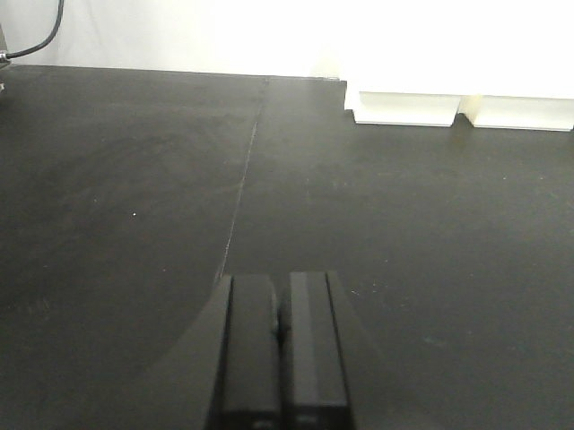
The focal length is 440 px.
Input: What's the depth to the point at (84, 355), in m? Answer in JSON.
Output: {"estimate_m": 0.281}
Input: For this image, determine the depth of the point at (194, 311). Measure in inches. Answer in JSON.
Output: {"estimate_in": 12.3}
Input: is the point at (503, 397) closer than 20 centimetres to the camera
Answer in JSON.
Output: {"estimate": false}
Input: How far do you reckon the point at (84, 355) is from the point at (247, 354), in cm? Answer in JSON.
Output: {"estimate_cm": 24.0}
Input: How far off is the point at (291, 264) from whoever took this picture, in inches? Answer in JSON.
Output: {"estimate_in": 14.1}
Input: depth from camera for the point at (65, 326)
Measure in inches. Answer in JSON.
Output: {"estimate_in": 11.8}
